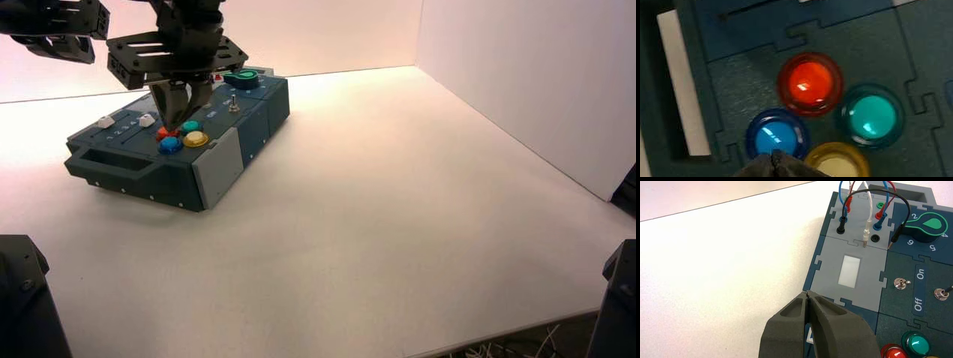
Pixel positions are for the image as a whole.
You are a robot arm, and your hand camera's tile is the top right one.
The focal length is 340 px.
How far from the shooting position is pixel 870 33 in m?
0.175

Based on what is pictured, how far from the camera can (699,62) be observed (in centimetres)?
17.8

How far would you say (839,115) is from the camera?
169 mm

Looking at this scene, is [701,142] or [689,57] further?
[701,142]

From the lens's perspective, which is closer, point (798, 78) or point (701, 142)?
point (798, 78)

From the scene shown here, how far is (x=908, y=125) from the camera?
0.559 ft

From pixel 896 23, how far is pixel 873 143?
60 millimetres

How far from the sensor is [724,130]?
175 mm

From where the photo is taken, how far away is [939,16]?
0.174m

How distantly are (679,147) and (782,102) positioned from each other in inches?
2.55

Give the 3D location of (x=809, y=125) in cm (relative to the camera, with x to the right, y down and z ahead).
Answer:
(0.6, 1.9, 17.3)

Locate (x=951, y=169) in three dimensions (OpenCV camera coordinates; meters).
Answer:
(0.071, 0.038, 0.168)

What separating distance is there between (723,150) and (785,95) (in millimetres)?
43

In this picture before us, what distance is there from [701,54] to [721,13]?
0.025 m

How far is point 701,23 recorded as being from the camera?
18.0 centimetres

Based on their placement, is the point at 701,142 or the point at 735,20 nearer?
the point at 735,20

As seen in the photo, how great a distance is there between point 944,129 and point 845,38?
0.208 feet

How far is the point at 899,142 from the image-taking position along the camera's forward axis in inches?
6.69

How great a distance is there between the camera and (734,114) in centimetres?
17.5

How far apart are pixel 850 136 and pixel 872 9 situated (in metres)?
0.063

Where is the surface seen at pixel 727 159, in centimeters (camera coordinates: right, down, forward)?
(-3.6, 3.7, 17.3)
